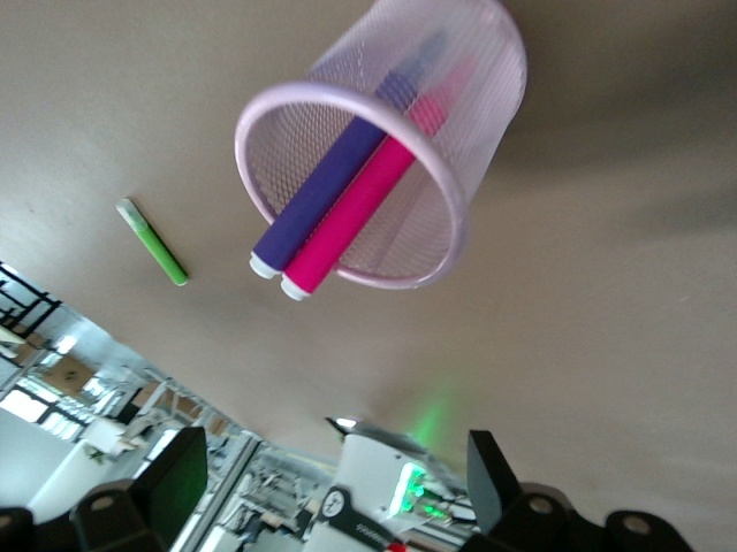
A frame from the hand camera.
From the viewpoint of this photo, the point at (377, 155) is 14.6cm away.
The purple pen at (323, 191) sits 14.6cm from the camera.
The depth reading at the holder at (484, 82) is 15.6cm.
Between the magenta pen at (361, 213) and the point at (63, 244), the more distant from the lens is the point at (63, 244).
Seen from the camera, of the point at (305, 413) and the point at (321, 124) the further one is the point at (305, 413).
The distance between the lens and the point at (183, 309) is 62.0cm.
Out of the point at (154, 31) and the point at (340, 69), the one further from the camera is the point at (154, 31).
